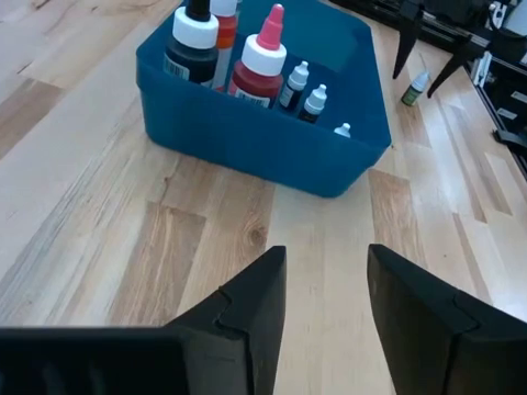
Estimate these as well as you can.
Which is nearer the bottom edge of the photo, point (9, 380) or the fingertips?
Point (9, 380) is nearer the bottom of the photo than the fingertips.
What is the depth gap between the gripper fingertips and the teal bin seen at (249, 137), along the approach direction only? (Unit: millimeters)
164 millimeters from the fingertips.
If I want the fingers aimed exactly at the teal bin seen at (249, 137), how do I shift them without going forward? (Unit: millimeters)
That's 46 millimeters left and 10 millimeters up.
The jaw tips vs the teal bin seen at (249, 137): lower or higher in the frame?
In the frame, the jaw tips appear lower than the teal bin seen at (249, 137).
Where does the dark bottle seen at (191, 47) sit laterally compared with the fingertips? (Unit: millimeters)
My estimate is 79 millimeters left.
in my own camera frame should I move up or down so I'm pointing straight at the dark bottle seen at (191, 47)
Up, in the camera frame.
